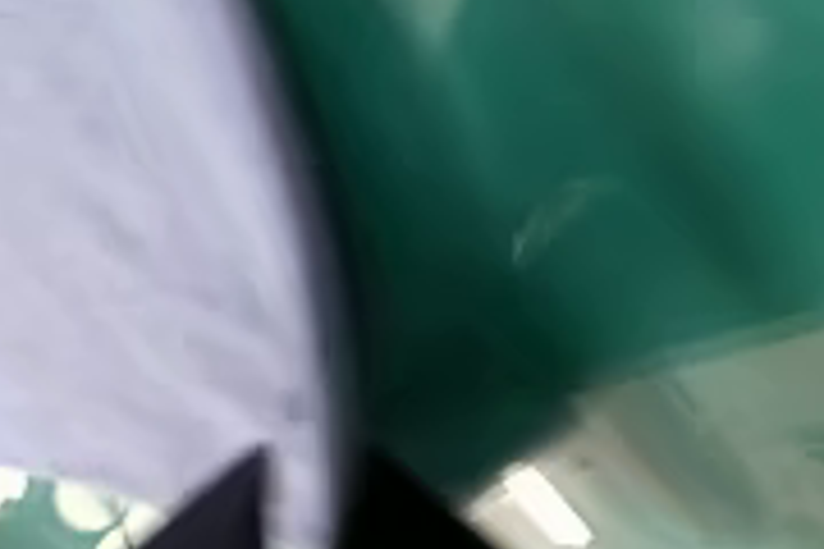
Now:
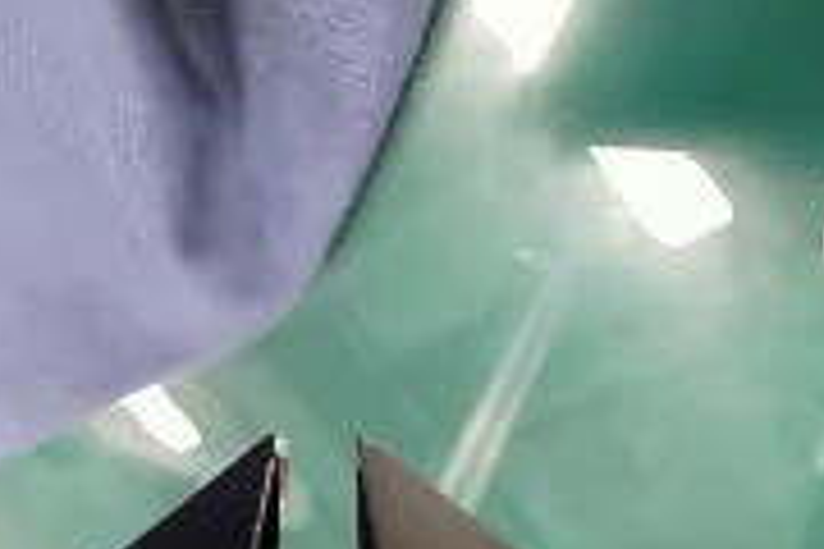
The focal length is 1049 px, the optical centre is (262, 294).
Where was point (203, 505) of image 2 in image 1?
on the gripper
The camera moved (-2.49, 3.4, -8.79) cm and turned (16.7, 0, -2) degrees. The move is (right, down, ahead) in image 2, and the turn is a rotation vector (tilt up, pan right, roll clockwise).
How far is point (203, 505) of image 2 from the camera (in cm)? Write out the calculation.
In image 1: it moves with the camera, so can't triangulate
Depth ≈ 16.4 cm
